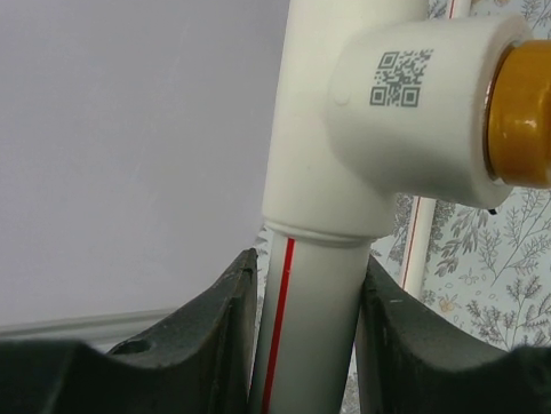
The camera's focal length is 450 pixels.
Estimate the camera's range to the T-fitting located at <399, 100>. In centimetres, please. Approximately 8.8 centimetres.
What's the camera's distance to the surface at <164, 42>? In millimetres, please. Approximately 484 millimetres.
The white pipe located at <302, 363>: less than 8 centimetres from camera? No
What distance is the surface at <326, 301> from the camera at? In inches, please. Somewhere near 4.4 inches.
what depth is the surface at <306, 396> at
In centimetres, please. Looks like 11.4 centimetres.
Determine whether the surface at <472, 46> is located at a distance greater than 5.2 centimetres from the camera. Yes
